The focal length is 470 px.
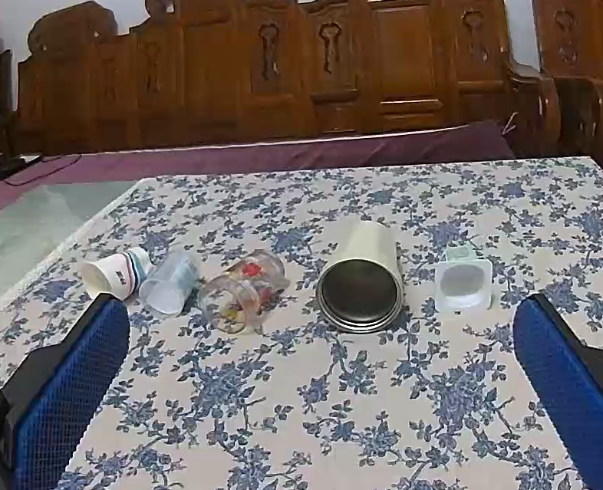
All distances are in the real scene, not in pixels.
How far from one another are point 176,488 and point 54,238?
2.131ft

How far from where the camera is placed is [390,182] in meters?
0.856

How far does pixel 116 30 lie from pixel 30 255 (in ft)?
4.358

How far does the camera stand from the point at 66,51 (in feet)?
5.817

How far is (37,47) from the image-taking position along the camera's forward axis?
5.918ft

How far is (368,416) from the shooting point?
0.406 metres

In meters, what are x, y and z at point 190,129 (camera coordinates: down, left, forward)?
(-0.425, 0.422, 1.713)

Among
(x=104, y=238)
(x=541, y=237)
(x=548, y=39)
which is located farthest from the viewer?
(x=548, y=39)

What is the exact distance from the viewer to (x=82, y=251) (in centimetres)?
77.2

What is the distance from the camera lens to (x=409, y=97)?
1470 mm

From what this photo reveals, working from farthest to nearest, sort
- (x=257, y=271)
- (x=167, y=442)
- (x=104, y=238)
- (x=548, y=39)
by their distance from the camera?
1. (x=548, y=39)
2. (x=104, y=238)
3. (x=257, y=271)
4. (x=167, y=442)

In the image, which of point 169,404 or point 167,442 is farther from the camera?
point 169,404

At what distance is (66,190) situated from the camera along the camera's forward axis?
108.5 cm

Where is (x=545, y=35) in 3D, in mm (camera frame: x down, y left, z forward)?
(-666, -808, 1296)

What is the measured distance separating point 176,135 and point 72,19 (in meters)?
0.760

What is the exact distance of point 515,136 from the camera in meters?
1.193

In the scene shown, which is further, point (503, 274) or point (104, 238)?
point (104, 238)

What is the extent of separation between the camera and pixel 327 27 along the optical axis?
1478 millimetres

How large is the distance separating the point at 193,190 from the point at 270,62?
2.659 feet

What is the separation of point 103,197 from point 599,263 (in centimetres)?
97.2

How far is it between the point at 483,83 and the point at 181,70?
1100 millimetres

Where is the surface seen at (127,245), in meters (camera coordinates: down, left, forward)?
(0.008, 0.289, 0.754)

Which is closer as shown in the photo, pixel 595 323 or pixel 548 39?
pixel 595 323
